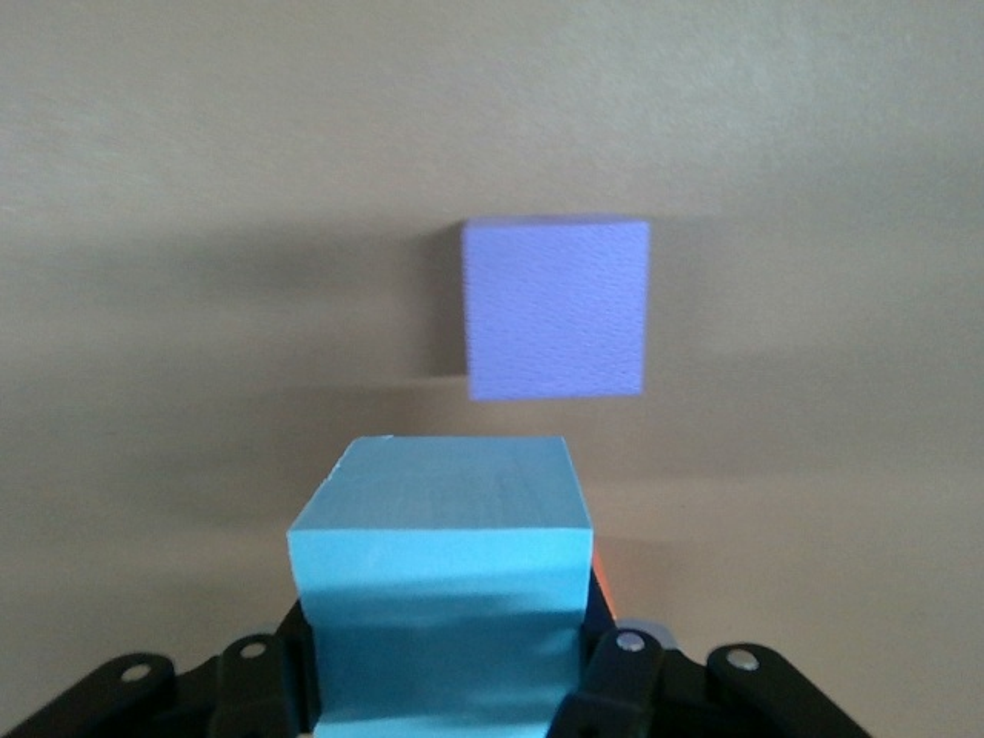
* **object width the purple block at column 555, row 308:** 5.9 cm
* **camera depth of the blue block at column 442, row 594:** 12.1 cm
